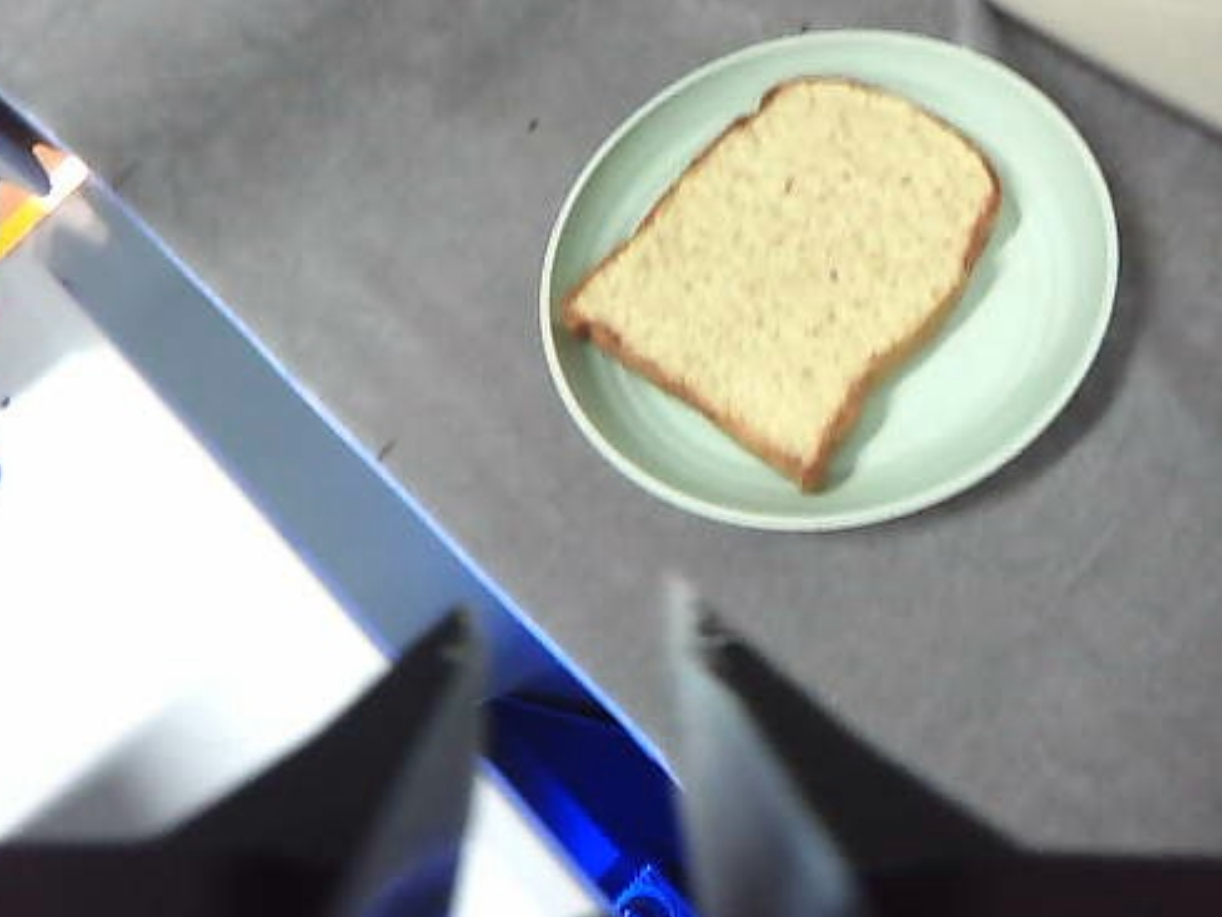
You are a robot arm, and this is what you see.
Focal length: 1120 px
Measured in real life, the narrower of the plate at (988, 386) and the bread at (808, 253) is the bread.
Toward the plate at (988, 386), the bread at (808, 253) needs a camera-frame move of 5.6 centimeters to the right, 4.8 centimeters down and 2.1 centimeters back.
